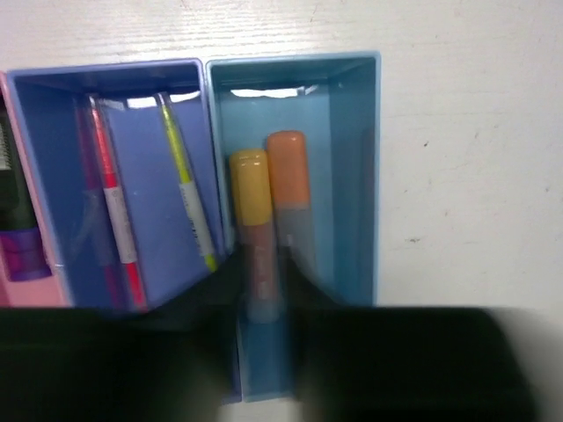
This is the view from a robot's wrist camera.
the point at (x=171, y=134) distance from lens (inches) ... 8.2
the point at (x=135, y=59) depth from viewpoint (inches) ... 7.8
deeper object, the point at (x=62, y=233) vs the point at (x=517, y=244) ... point at (x=517, y=244)
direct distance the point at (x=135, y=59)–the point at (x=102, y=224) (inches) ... 3.9
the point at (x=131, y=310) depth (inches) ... 9.0
